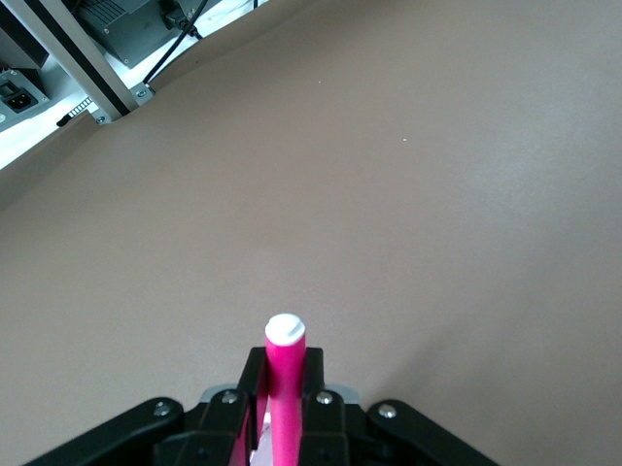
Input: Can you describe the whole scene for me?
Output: A black two-finger gripper holds a bright pink cylindrical object with a white end, probably a pen or marker, over a plain beige-grey surface. Most of the surface is empty. At the upper left, past its edge, there's a metal frame bar, black cables and some electrical hardware with a power socket.
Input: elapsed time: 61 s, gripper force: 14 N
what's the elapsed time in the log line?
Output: 61 s
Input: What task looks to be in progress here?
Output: The gripper seems to be picking up or moving a pink pen-like object.
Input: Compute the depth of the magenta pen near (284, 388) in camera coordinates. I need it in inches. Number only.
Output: 5.7
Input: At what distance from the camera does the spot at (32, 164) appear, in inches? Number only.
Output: 18.2
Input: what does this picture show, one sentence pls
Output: A wrist camera view of a black gripper holding a pink, white-tipped stick-like object above a mostly bare beige-grey surface.
